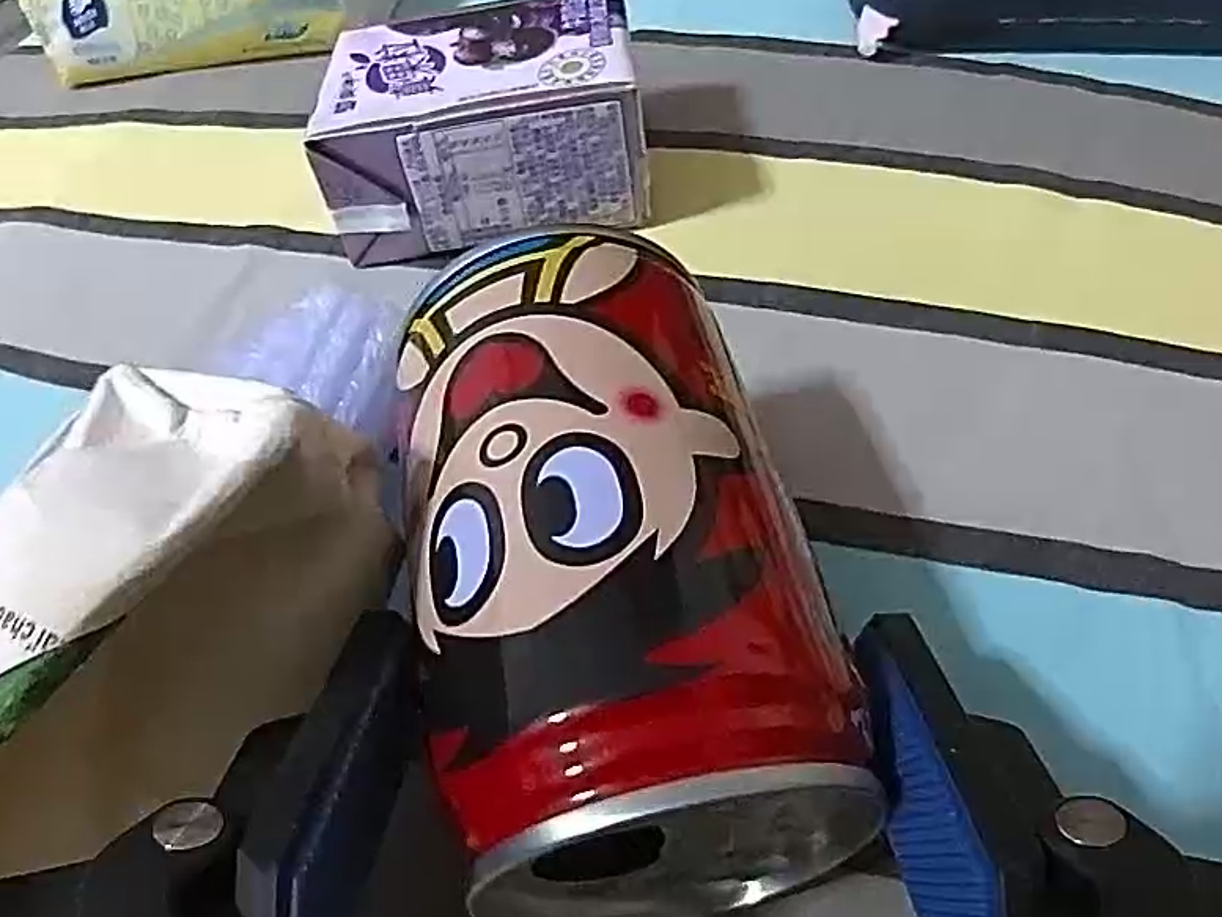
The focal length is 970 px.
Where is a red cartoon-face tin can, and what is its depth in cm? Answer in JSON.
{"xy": [626, 567], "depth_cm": 9.3}
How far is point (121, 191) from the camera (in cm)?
24.9
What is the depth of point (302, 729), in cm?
8.8
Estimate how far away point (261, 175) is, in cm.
24.4
